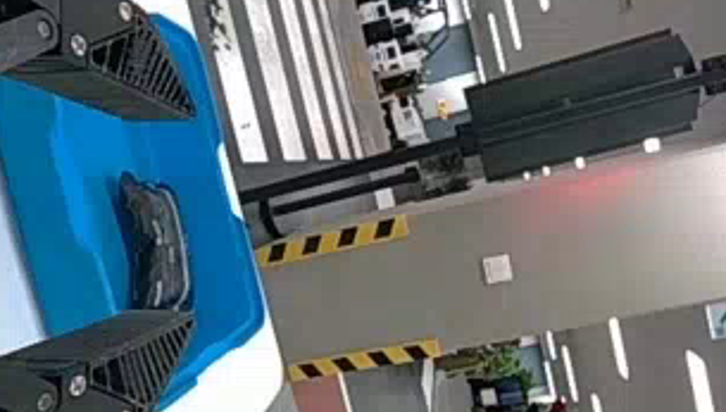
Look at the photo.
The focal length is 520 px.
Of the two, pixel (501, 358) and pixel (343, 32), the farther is pixel (501, 358).
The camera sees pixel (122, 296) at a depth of 0.46 m.
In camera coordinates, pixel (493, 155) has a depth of 1.77 m.
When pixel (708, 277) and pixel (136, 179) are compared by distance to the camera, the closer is pixel (136, 179).
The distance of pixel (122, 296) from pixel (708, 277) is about 2.60 m.
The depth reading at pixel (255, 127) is 3.09 m.
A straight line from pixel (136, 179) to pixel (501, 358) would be 9.49 m long.
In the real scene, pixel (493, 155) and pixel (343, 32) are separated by 6.26 m, point to point.
